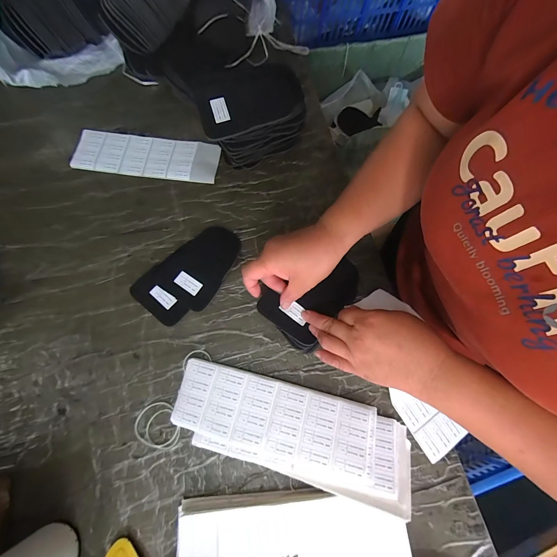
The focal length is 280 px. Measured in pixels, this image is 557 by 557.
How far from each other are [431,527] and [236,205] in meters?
0.518

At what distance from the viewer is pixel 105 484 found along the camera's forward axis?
34.3 cm

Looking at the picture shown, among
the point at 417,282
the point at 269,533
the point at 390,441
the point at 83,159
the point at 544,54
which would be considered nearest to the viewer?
the point at 544,54

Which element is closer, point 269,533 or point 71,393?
point 269,533

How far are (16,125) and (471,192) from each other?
27.12 inches

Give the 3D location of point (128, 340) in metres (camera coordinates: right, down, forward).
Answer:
(-0.217, 0.089, 0.398)

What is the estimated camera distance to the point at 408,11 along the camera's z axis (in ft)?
2.506

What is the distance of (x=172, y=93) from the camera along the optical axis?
1.679 feet

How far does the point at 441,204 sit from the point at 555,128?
8.4 cm

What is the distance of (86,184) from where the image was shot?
1.532 ft

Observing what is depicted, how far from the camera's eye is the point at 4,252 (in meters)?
0.426

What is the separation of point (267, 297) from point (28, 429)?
35.3cm

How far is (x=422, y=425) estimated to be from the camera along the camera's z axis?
0.367m

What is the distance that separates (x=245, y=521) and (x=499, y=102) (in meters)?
0.456

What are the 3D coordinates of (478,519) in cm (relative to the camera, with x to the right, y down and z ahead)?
(24.6, 29.6, 33.9)

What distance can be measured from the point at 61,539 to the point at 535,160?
0.551 m

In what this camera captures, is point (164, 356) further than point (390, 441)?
Yes

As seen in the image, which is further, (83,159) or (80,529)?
(83,159)

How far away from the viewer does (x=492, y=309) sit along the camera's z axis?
0.209 meters

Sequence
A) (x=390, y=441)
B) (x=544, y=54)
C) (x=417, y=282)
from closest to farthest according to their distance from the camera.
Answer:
(x=544, y=54), (x=390, y=441), (x=417, y=282)

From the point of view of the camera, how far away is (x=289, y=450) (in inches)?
13.35

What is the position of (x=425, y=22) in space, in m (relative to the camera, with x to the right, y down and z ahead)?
(0.429, -0.745, 0.801)

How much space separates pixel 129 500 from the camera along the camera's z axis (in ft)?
1.113
